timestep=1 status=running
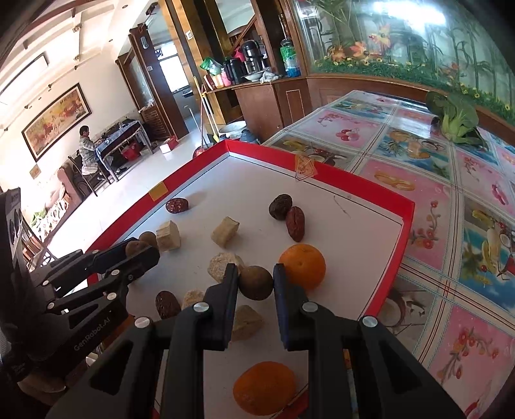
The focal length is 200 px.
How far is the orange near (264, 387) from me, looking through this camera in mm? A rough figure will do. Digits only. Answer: 70
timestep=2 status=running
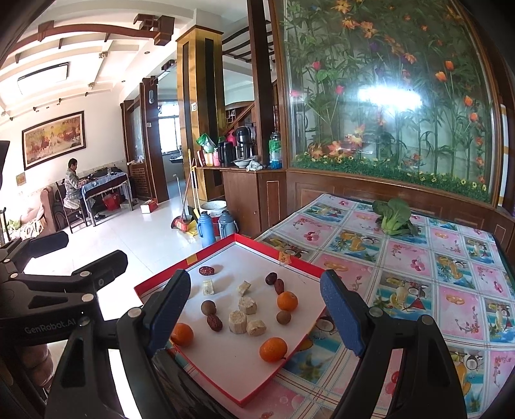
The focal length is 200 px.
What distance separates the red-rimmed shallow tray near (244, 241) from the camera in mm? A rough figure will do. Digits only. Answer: 445
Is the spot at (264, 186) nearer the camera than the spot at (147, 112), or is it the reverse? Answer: spot at (264, 186)
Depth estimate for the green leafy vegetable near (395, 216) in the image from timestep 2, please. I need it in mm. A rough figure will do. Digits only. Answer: 447
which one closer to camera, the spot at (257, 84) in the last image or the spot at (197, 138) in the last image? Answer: spot at (257, 84) in the last image
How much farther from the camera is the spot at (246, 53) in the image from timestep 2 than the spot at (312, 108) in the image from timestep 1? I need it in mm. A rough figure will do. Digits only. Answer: 1728
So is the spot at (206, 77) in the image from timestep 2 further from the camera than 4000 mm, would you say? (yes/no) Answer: No.
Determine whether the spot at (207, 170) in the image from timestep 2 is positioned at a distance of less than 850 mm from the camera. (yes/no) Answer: No.
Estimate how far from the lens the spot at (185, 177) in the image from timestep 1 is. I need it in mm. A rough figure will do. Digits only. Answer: 257
